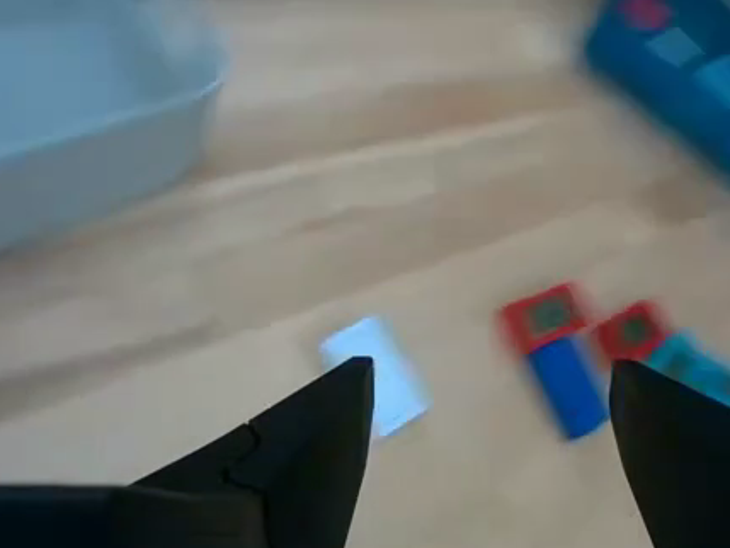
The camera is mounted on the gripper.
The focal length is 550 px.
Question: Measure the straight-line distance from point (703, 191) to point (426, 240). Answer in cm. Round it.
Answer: 33

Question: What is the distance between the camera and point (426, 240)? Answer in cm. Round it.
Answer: 38

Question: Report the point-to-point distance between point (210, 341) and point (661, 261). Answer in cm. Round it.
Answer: 37

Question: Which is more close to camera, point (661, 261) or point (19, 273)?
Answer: point (19, 273)

